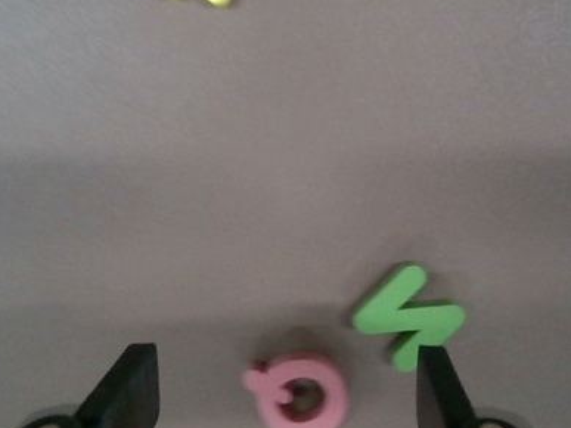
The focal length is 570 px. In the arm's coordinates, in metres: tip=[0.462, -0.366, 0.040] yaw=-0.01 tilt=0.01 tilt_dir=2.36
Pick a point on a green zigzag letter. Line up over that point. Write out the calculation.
Green zigzag letter: at (407, 315)
Going straight down, the gripper lands at: (295, 328)
Error right in the picture ≈ 0.040 m
Error up in the picture ≈ 0.007 m
Picture right, in the arm's axes = (cos(yaw), sin(yaw)) = (cos(-0.01), sin(-0.01)) = (1.000, -0.010)
Picture up, in the arm's axes = (-sin(yaw), cos(yaw)) = (0.010, 1.000)
Move = error right · picture right + error up · picture up = 0.040 · (1.000, -0.010) + 0.007 · (0.010, 1.000) = (0.040, 0.007) m
Target = tip + move = (0.462, -0.366) + (0.040, 0.007) = (0.502, -0.359) m
Distance to move = √(0.040² + 0.007²) = 0.041 m
Already lined up (within 0.02 m)? 0.041 ≥ 0.02, so no
